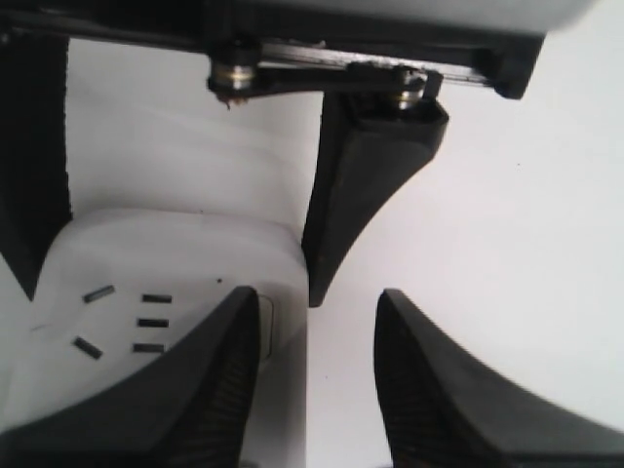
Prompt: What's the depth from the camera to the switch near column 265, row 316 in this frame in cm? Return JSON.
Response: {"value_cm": 13.1}

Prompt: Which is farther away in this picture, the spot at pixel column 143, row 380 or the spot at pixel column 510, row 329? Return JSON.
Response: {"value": "spot at pixel column 510, row 329"}

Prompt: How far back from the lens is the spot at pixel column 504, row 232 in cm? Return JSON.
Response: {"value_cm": 19.5}

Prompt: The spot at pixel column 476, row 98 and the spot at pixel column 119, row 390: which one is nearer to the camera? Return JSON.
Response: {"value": "spot at pixel column 119, row 390"}

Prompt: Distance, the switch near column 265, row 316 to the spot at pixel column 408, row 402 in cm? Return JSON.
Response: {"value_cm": 5.0}

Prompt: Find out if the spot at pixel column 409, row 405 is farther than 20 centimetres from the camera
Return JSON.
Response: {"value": false}

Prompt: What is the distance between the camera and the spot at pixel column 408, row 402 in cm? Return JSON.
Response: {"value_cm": 9.4}

